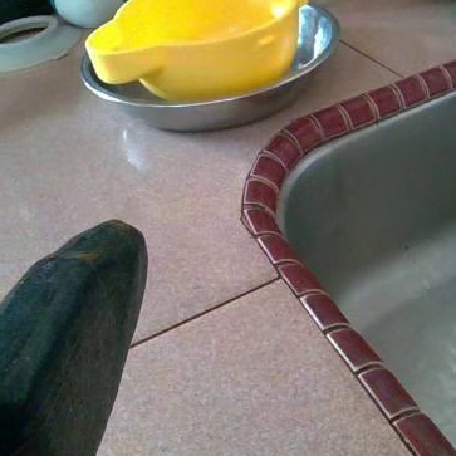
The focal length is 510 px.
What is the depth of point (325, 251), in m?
0.33
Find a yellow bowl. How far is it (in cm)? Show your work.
Position in the image: (209, 58)
Opposite edges: (88, 52), (297, 24)
Span in the image = sqrt((297 - 88)**2 + (52 - 24)**2) = 211 px
Physical span ~ 11.4 cm
Distance = focal length * physical span / span in the image = 510 * 11.4 / 211 = 27.6 cm
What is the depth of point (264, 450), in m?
0.16
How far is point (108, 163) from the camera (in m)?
0.28
